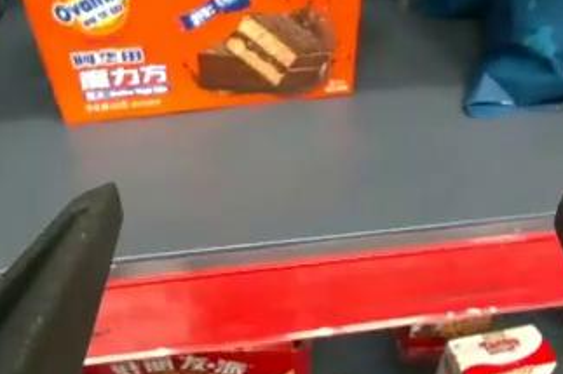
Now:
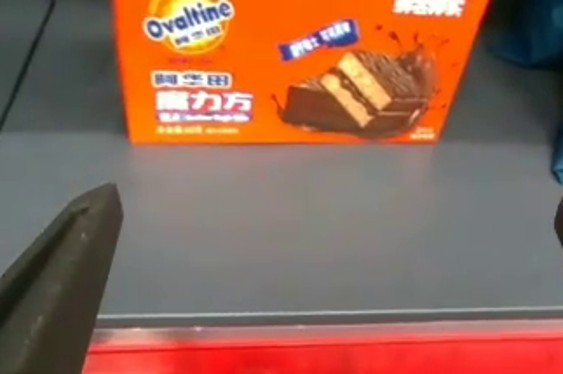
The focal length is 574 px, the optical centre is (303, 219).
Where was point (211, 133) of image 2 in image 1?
[137, 106]
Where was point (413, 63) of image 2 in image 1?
[308, 19]
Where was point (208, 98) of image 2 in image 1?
[126, 73]
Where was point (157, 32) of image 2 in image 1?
[66, 16]
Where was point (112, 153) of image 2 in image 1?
[48, 134]
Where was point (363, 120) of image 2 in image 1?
[275, 79]
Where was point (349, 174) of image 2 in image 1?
[266, 129]
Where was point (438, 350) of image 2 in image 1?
[341, 269]
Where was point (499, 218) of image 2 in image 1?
[406, 152]
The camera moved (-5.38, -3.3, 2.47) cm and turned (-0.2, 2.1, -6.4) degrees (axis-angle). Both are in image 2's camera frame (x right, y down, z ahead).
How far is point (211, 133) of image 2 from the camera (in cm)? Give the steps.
Match in image 1: (137, 106)
Lens distortion: small
Without the rotation = (137, 106) rotated by (0.2, -2.1, 6.4) degrees = (128, 83)
Parallax in x = 128 - 211 = -83 px
Pixels from centre = 128 - 303 = -175 px
Depth = (focal length × move right - pixels from centre × move ahead) / parallax = (574 × (-5.38) - (-175) × 2.47) / (-83) = (-3088.12 - (-432.25)) / (-83) = -2655.87 / (-83) = 32.0 cm
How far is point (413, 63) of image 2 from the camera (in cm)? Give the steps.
Match in image 1: (308, 19)
Lens distortion: small
Without the rotation = (308, 19) rotated by (0.2, -2.1, 6.4) degrees = (309, 17)
Parallax in x = 309 - 413 = -104 px
Pixels from centre = 309 - 303 = 6 px
Depth = (focal length × move right - pixels from centre × move ahead) / parallax = (574 × (-5.38) - 6 × 2.47) / (-104) = (-3088.12 - 14.82) / (-104) = -3102.94 / (-104) = 29.8 cm
